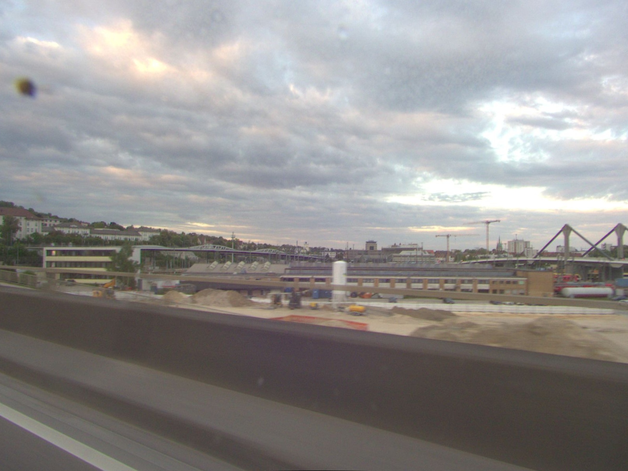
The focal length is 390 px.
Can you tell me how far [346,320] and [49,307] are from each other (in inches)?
2055

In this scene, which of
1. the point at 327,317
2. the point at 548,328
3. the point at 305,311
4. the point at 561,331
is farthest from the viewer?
the point at 305,311

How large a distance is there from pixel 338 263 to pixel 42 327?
6987 centimetres

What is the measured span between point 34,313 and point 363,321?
58485 millimetres

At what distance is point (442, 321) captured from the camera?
7257 centimetres

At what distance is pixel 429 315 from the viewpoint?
240 feet

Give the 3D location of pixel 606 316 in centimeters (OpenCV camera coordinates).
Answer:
(6080, 1624, 7898)

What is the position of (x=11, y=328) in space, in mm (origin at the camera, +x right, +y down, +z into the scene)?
(-4744, 1410, 6079)

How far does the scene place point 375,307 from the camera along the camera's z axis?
7434 cm

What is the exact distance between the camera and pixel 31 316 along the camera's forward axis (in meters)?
5.89

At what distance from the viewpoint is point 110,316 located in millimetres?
4770

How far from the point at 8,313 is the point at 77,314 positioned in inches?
82.9

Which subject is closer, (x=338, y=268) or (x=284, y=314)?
(x=284, y=314)

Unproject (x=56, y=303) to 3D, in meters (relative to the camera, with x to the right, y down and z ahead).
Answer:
(-3.71, 0.95, 5.59)

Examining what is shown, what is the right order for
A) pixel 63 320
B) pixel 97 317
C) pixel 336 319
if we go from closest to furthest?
pixel 97 317
pixel 63 320
pixel 336 319

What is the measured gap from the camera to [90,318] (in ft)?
16.4

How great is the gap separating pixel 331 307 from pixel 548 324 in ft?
135

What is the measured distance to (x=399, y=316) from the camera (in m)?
67.3

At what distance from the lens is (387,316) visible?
66954mm

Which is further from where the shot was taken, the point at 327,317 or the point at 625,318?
the point at 625,318

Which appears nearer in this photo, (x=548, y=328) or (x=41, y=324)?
(x=41, y=324)

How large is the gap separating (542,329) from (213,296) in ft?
195

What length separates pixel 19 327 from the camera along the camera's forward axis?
6.00 metres
